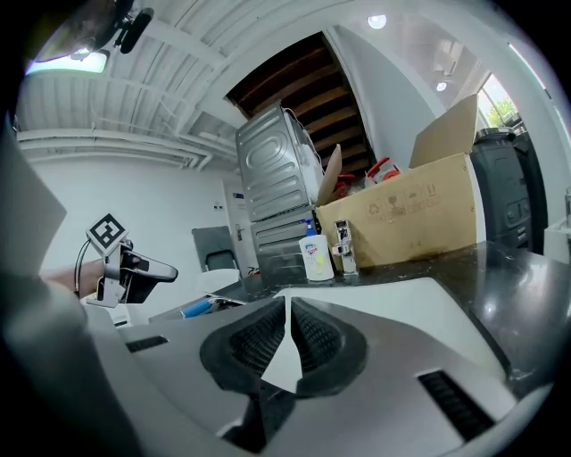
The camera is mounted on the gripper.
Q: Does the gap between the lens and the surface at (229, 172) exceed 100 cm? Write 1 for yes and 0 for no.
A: 1
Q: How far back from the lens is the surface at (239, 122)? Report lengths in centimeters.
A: 165.1
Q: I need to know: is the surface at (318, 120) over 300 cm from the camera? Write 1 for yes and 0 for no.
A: 0
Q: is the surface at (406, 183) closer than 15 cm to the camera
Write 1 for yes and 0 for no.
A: 0
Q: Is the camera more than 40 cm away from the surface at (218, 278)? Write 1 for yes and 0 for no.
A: 1
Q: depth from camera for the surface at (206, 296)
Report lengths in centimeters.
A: 45.7
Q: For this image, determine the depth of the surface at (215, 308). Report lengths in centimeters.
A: 34.8
